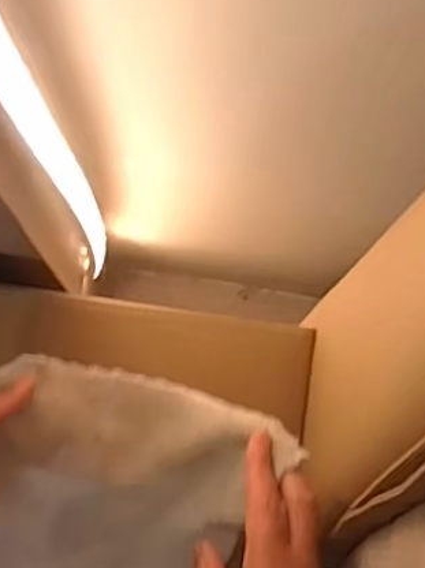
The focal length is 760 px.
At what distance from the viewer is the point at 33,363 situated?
450 millimetres

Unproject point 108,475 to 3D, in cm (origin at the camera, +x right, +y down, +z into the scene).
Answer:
(-6.7, 12.3, 47.8)

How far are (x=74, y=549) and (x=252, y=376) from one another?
0.607 ft

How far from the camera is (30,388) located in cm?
43.3

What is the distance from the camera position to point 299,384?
1.889ft

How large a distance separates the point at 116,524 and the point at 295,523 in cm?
16.3

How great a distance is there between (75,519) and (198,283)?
55.1cm

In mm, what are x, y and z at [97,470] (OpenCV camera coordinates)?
(-73, 119, 476)

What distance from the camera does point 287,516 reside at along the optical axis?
409mm

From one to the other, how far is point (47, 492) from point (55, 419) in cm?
8.5

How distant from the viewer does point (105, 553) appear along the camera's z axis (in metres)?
0.524

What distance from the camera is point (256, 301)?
104.6 cm

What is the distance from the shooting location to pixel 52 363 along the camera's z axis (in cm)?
47.3

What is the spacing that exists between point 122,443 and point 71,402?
0.137 feet

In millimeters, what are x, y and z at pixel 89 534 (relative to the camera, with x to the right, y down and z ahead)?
(-87, 178, 525)

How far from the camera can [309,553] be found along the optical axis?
1.312 ft

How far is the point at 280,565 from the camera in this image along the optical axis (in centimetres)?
39.3

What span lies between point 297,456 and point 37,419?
16.0 cm
